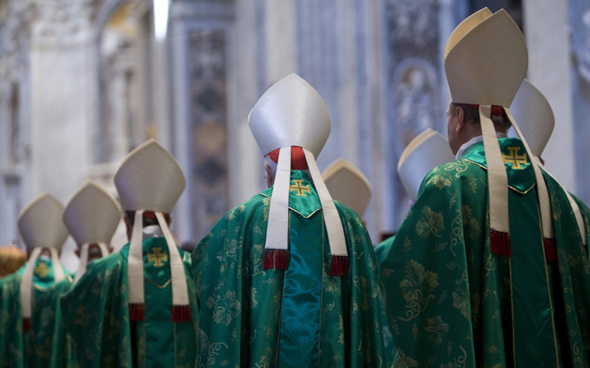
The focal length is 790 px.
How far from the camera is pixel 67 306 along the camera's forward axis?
166 inches

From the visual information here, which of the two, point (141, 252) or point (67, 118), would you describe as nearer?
point (141, 252)

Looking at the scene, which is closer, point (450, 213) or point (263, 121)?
point (450, 213)

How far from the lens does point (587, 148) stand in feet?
18.5

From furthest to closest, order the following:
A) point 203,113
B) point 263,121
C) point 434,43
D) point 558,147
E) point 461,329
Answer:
1. point 203,113
2. point 434,43
3. point 558,147
4. point 263,121
5. point 461,329

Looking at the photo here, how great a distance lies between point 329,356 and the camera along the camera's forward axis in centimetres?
292

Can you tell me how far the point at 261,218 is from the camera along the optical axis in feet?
10.1

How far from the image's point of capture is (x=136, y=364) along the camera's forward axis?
13.4ft

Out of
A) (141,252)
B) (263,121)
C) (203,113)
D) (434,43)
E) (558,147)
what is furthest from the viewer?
(203,113)

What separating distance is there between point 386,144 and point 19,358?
4707mm

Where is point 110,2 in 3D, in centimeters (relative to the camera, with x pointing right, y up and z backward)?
(-359, 353, -1542)

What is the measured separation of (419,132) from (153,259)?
501cm

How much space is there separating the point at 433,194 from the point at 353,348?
69 cm

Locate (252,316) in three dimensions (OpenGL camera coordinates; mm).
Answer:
(-161, -499, -2986)

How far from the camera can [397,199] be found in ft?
28.2

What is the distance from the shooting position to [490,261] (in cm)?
264

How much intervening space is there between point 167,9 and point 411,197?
34.3ft

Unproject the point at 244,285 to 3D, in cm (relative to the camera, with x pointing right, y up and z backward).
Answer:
(-19, -39, -304)

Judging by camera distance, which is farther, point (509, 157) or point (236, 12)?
point (236, 12)

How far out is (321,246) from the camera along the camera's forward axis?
3080 millimetres

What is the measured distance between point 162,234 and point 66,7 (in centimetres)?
1174

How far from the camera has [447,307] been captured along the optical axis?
103 inches

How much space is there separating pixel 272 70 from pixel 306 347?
25.5ft
